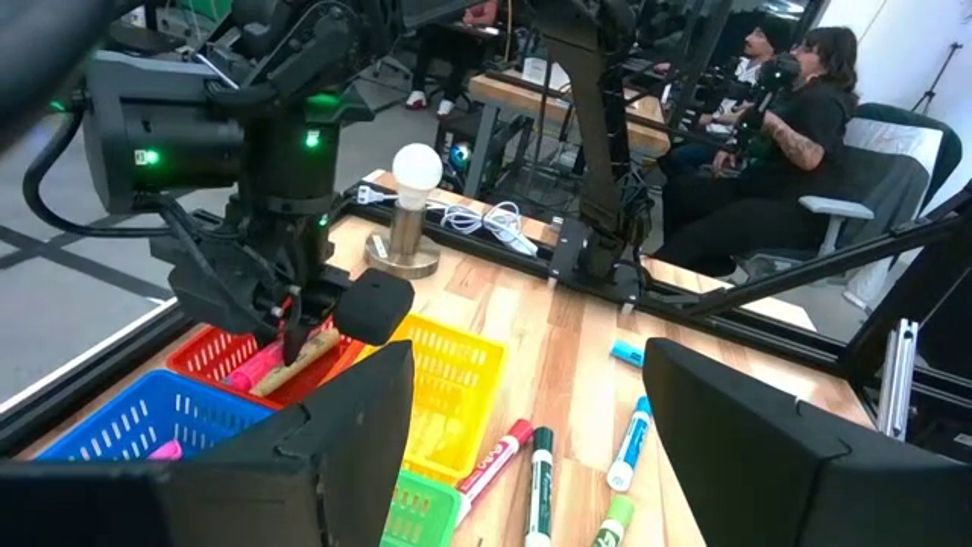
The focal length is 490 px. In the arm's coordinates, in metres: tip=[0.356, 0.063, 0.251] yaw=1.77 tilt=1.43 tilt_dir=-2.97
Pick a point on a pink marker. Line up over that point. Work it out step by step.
Pink marker: pixel (518, 433)
Where the gripper would land: below the picture
Offset right in the picture ~ 0.060 m
Offset up in the picture ~ 0.223 m
Picture right, in the arm's axes = (cos(yaw), sin(yaw)) = (cos(1.77), sin(1.77)) = (-0.198, 0.980)
Picture up, in the arm's axes = (-sin(yaw), cos(yaw)) = (-0.980, -0.198)
Move = offset right * picture right + offset up * picture up = 0.060 * (-0.198, 0.980) + 0.223 * (-0.980, -0.198) = (-0.230, 0.015) m
Goal = tip + move = (0.356, 0.063) + (-0.230, 0.015) = (0.126, 0.078) m
Length of the move = sqrt((-0.230)**2 + 0.015**2) = 0.230 m
Lined up to begin with (within 0.02 m)? 0.230 >= 0.02, so no
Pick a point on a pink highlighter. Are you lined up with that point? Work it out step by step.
Pink highlighter: pixel (254, 369)
Where the gripper would land: below the picture
Offset right in the picture ~ -0.157 m
Offset up in the picture ~ 0.211 m
Picture right, in the arm's axes = (cos(yaw), sin(yaw)) = (cos(1.77), sin(1.77)) = (-0.198, 0.980)
Picture up, in the arm's axes = (-sin(yaw), cos(yaw)) = (-0.980, -0.198)
Move = offset right * picture right + offset up * picture up = -0.157 * (-0.198, 0.980) + 0.211 * (-0.980, -0.198) = (-0.176, -0.196) m
Goal = tip + move = (0.356, 0.063) + (-0.176, -0.196) = (0.180, -0.133) m
Length of the move = sqrt((-0.176)**2 + (-0.196)**2) = 0.263 m
Lined up (within 0.02 m)? 0.263 >= 0.02, so no
